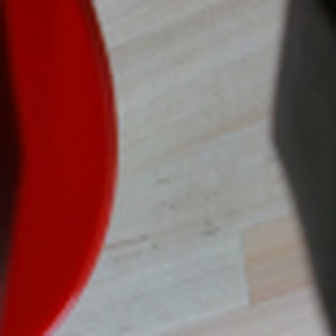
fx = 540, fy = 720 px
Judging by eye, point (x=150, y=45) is 17.2 centimetres from the camera.
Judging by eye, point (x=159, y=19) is 16.8 centimetres from the camera.
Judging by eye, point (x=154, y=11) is 16.7 centimetres from the camera.
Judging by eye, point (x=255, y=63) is 18.0 centimetres from the camera.
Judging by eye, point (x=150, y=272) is 22.3 centimetres from the camera.
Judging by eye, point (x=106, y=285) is 22.3 centimetres from the camera.
